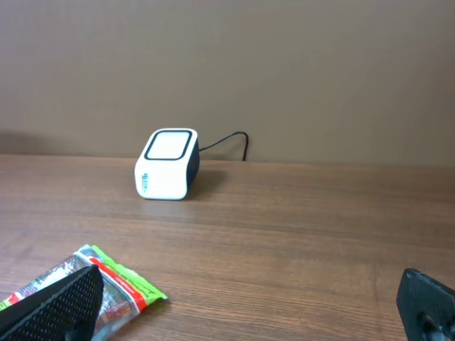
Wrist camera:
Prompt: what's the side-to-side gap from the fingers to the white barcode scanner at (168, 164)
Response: Left by 13.5 cm

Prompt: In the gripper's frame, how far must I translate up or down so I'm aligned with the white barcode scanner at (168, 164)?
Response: Down by 12.8 cm

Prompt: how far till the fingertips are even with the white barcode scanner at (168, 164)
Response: 38.3 cm

